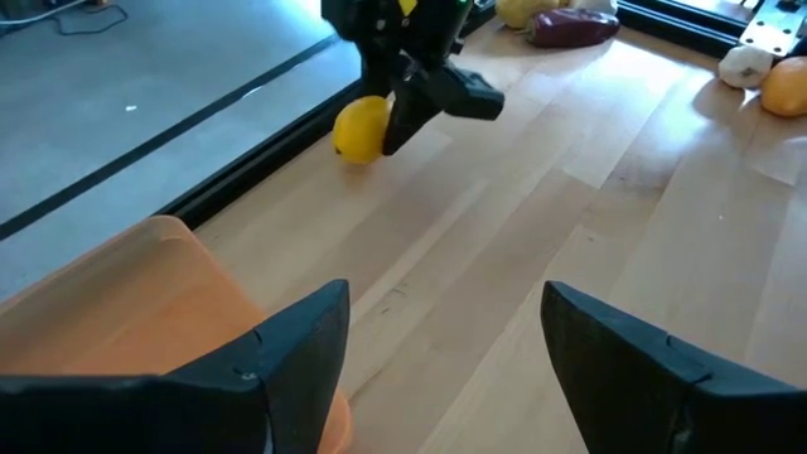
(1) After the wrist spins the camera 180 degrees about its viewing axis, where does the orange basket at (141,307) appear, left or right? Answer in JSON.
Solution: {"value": "right"}
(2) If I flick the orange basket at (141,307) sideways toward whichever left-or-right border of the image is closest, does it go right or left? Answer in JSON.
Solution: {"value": "left"}
